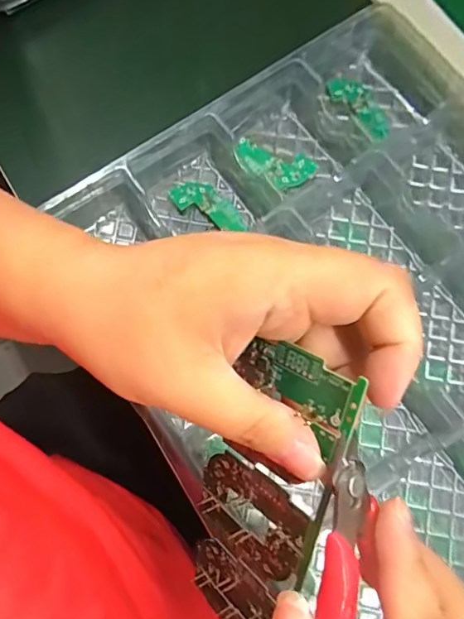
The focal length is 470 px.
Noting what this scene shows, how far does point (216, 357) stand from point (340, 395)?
0.041 metres

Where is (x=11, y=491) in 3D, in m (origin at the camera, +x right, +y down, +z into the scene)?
(-0.110, 0.091, 0.211)

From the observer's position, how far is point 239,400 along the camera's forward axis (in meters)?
0.155

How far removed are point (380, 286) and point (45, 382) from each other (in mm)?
436

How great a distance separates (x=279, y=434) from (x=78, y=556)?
14.1 cm

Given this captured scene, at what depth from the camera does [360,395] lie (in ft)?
0.489

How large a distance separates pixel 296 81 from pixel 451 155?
12.8cm

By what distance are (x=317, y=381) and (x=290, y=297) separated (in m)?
0.032

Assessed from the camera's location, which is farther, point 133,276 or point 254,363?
point 254,363

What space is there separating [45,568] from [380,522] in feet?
0.478

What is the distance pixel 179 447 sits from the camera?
291 millimetres

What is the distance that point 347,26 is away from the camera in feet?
1.300

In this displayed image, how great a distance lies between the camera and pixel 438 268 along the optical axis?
33.6 cm

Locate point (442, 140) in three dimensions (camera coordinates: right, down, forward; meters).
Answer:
(0.151, -0.117, 0.406)

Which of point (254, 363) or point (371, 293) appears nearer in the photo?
point (371, 293)

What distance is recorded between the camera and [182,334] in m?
0.147

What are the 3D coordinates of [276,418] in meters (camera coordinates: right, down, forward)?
(0.014, 0.037, 0.154)

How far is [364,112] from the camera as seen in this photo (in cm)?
40.9

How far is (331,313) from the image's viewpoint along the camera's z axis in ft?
0.497

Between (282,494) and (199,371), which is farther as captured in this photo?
(282,494)

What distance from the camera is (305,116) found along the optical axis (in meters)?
0.409
